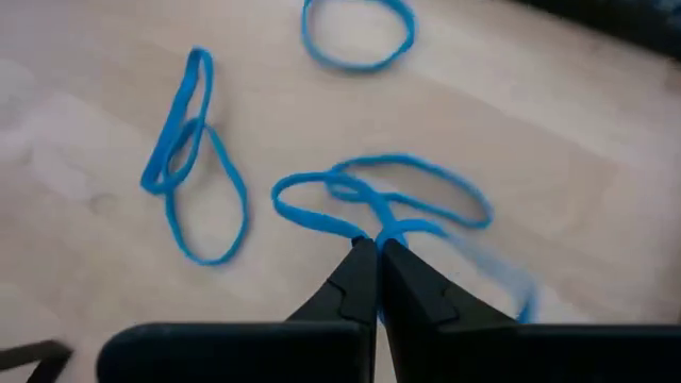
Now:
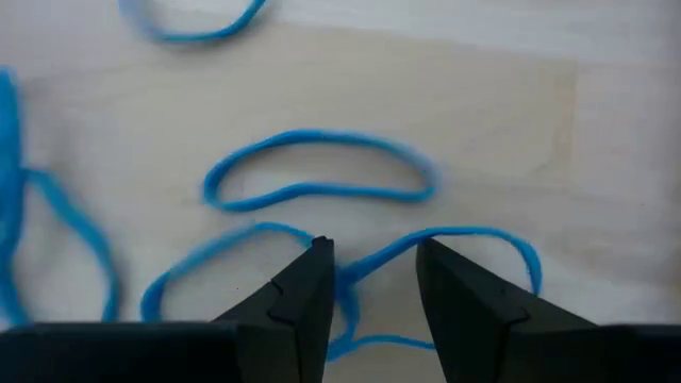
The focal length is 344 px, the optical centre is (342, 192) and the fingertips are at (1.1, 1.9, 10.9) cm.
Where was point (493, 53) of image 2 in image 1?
[557, 138]
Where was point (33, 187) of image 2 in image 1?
[206, 137]
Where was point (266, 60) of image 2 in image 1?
[393, 95]
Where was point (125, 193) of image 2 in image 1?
[266, 161]
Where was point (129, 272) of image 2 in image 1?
[256, 217]
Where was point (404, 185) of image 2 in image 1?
[468, 214]
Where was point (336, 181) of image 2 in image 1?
[420, 198]
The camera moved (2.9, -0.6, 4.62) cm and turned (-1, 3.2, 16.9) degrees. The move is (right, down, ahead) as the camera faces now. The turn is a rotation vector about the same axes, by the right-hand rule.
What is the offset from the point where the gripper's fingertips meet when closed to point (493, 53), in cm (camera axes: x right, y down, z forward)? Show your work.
Same point in image 1: (557, 138)
Lens distortion: small
Corrected for the turn = (557, 138) rotated by (1, -3.2, -16.9) degrees = (507, 78)
Parallax in y = 78 − 53 = 25 px
Pixels from centre = 78 − 192 = -114 px
Depth = (focal length × move down − pixels from centre × move ahead) / parallax = (344 × (-0.6) − (-114) × 4.62) / 25 = (-206.4 − (-526.68)) / 25 = 320.28 / 25 = 12.8 cm
Right of the camera = (x − centre x) × depth / focal length = (493 − 342) × 12.8 / 344 = 5.6 cm
Down from the camera = (y − centre y) × depth / focal length = (53 − 192) × 12.8 / 344 = -5.2 cm
From the fingertips = (right, down, depth) − fingertips = (5.6, -5.2, 12.8) − (1.1, 1.9, 10.9) = (4.5, -7.1, 1.9) cm
If I closed now, would that point be between the fingertips? no
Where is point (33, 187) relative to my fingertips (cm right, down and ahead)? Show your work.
Same point in image 1: (206, 137)
Lens distortion: small
Corrected for the turn = (206, 137) rotated by (1, -3.2, -16.9) degrees = (172, 175)
Parallax in x = 172 − 33 = 139 px
Pixels from centre = 172 − 342 = -170 px
Depth = (focal length × move right − pixels from centre × move ahead) / parallax = (344 × 2.9 − (-170) × 4.62) / 139 = (997.6 − (-785.4)) / 139 = 1783 / 139 = 12.8 cm
Right of the camera ≈ -11.7 cm
Down from the camera ≈ -0.2 cm
From the fingertips = (right, down, depth) − fingertips = (-11.7, -0.2, 12.8) − (1.1, 1.9, 10.9) = (-12.8, -2.1, 1.9) cm
If I closed now, would that point be between the fingertips? no
